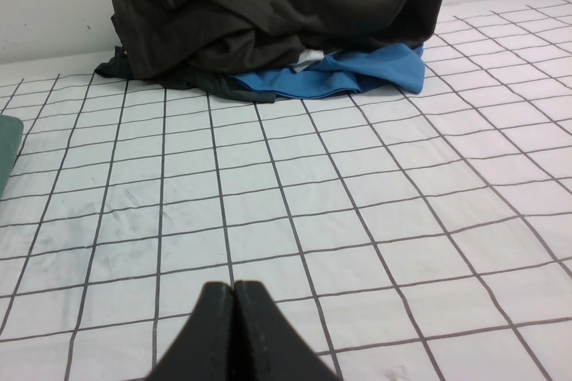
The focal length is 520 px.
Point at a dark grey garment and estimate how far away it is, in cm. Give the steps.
Location: (273, 15)
Edge pixels: (113, 24), (436, 24)
Size in the image = 436 - 113 = 323 px
True size ≈ 36.2 cm
Depth = focal length · true size / size in the image = 520 · 36.2 / 323 = 58.3 cm
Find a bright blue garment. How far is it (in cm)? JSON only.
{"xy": [336, 75], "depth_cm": 52.8}
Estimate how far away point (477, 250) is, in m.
0.318
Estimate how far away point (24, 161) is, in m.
0.500
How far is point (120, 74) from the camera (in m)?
0.655
